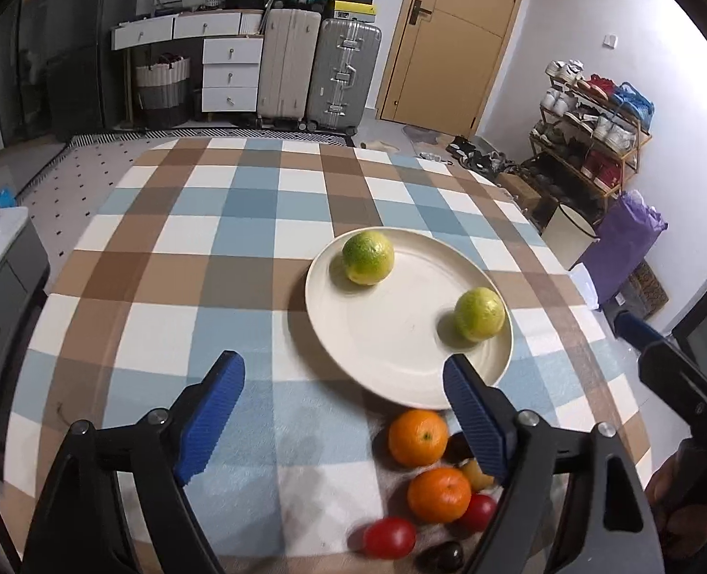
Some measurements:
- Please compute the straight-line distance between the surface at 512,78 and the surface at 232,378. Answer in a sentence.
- The real-world distance between the surface at 512,78 and the surface at 232,378 is approximately 2.7 m.
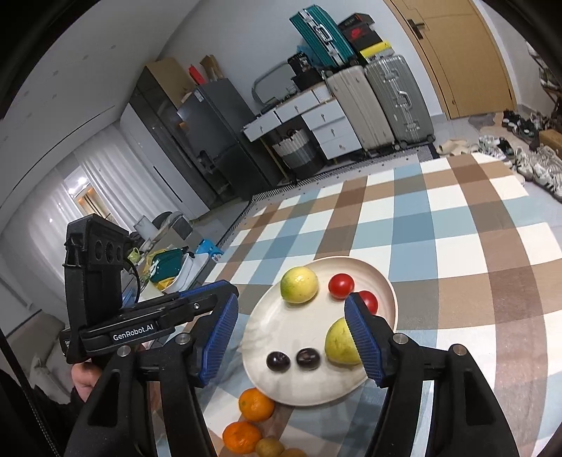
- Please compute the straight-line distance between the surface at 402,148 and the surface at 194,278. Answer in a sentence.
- The real-world distance between the surface at 402,148 and the surface at 194,278 is approximately 1.7 m.
